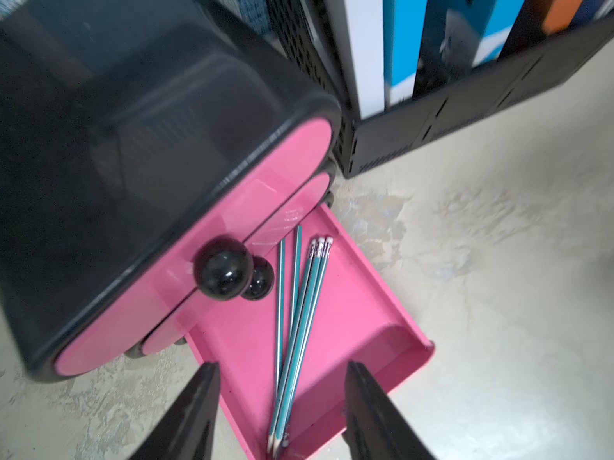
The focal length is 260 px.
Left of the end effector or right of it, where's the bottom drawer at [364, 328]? right
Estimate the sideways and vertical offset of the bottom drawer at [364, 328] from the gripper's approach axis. right: 2.9 inches; down: 4.1 inches
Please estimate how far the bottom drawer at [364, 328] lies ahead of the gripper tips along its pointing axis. 4.8 inches
